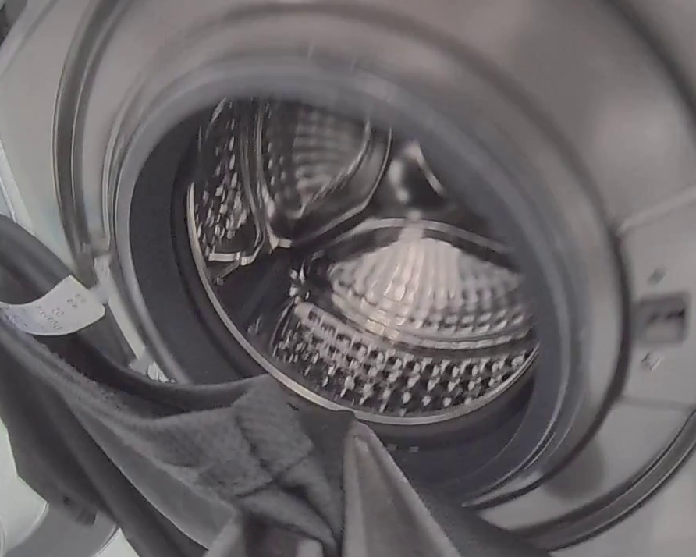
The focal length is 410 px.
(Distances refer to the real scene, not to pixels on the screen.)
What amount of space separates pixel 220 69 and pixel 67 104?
0.161 meters

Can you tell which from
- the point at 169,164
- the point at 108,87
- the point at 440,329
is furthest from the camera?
the point at 440,329

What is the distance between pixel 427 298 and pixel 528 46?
0.427 meters

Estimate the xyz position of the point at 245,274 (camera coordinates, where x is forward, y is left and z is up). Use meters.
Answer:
(0.536, 0.137, 0.003)

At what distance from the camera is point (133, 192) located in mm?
247

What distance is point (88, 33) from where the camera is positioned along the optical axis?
0.647ft

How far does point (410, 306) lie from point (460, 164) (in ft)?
1.329

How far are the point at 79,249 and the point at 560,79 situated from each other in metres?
0.380

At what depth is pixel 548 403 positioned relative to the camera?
0.634 feet

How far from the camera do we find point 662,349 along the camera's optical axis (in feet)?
0.514

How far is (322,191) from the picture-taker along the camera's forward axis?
1.743ft

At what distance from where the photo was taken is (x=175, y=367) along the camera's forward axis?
0.337 metres

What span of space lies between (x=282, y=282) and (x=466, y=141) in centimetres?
44.8

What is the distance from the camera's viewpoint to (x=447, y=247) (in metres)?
0.498

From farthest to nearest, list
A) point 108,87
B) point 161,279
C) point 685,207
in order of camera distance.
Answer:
point 161,279
point 108,87
point 685,207

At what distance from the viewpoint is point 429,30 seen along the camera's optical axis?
0.135 meters

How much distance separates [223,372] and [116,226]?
0.167m

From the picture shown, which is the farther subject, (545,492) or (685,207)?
(545,492)

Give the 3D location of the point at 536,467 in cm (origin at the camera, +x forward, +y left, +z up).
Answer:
(21.9, -10.9, -11.2)

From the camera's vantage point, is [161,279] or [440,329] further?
[440,329]

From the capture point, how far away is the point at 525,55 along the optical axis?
127 millimetres

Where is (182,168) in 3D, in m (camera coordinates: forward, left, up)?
(0.285, 0.127, 0.081)

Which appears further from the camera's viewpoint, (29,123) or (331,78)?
(29,123)
